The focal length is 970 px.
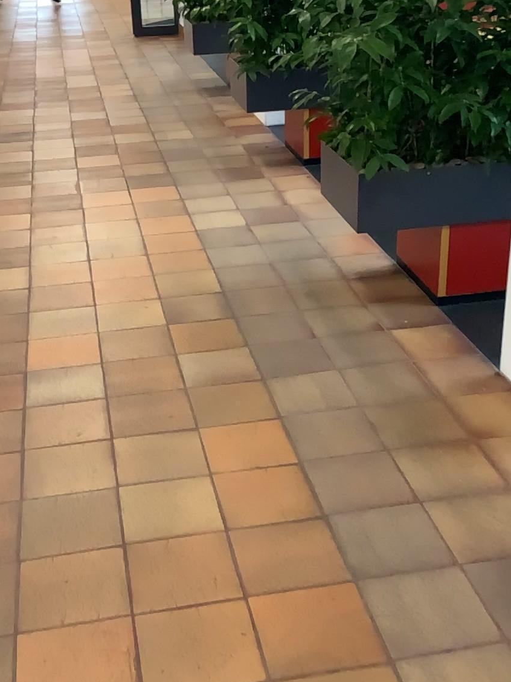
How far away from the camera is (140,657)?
6.68 feet

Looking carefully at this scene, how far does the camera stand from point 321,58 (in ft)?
10.9

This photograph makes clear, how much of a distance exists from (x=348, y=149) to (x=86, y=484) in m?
1.42

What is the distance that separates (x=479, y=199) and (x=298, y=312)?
763mm

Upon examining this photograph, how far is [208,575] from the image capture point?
7.43 feet

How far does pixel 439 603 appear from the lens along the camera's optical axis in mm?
2156

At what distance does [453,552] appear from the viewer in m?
2.31

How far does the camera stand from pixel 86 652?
2048mm

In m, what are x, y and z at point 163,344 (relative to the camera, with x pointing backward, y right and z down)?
(-3.34, -0.32, 0.01)

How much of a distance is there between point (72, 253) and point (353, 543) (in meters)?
2.24

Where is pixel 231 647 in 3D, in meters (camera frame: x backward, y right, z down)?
(-2.06, -0.05, 0.64)

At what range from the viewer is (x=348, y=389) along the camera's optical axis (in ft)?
9.97

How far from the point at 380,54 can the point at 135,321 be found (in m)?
1.28

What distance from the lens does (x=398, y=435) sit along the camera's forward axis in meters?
2.79

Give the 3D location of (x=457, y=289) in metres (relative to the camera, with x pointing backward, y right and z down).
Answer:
(-3.50, 0.73, -0.19)

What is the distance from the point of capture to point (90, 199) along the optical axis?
15.7ft
